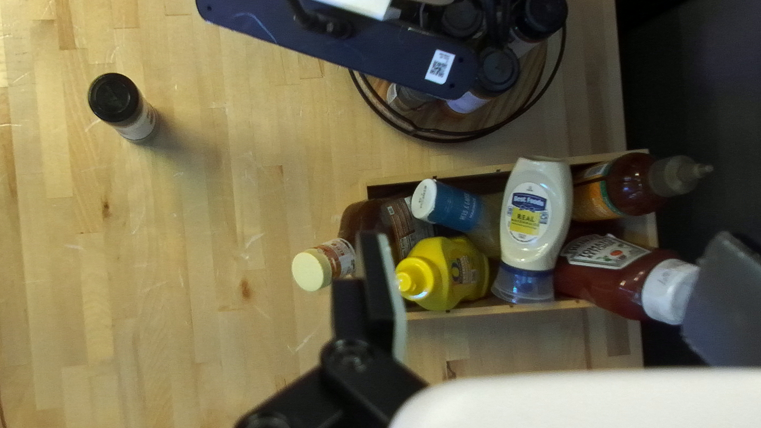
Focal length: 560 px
- the mayonnaise bottle at (538, 190) real-world length: 14 cm.
- the mayonnaise bottle at (538, 190) distance from lens: 51 cm.
